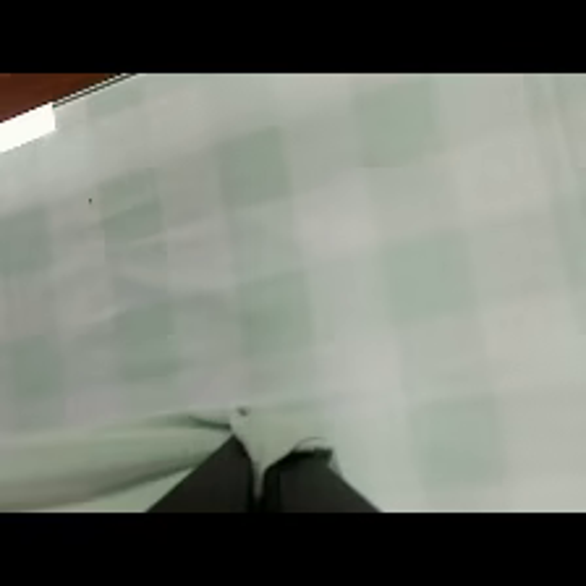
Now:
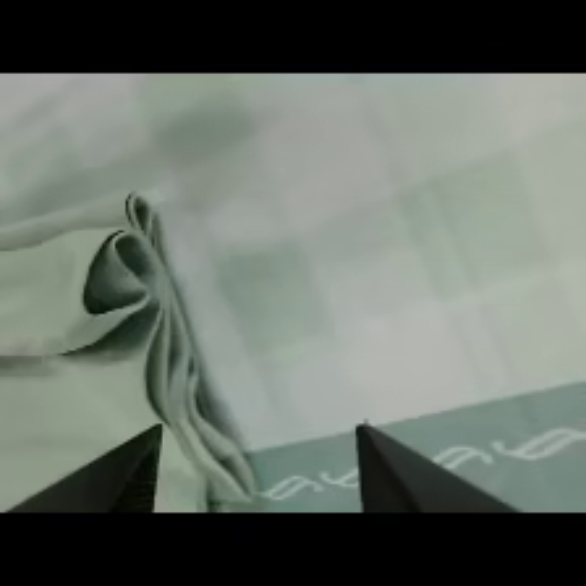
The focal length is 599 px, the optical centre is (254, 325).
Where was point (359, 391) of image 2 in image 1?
out of view
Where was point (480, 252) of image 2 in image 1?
out of view
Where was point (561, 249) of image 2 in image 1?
out of view
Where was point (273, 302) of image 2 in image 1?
out of view
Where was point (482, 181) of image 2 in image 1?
out of view
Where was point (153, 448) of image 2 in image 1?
on the gripper
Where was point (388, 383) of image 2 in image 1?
out of view
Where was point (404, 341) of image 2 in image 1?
out of view
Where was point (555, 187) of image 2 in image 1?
out of view
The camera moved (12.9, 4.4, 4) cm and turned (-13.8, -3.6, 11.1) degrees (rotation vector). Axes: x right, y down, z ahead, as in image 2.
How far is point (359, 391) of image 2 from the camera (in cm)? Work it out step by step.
Same point in image 1: out of view, so can't triangulate
Depth ≈ 25.5 cm
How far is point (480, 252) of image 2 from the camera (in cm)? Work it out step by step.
Same point in image 1: out of view, so can't triangulate
Depth ≈ 22.6 cm
